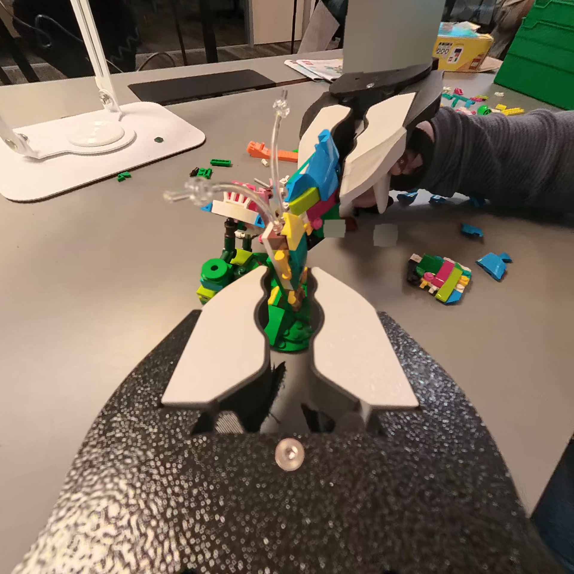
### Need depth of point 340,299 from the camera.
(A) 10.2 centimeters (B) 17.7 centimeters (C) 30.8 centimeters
(A)

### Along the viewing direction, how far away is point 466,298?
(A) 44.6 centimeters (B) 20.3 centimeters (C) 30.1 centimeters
(B)

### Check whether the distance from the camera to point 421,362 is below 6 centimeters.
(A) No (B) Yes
(A)

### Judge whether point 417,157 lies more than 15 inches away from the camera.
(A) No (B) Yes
(A)

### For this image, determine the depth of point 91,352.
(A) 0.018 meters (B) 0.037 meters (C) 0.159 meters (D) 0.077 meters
(C)

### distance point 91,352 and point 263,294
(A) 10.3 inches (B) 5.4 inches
(B)

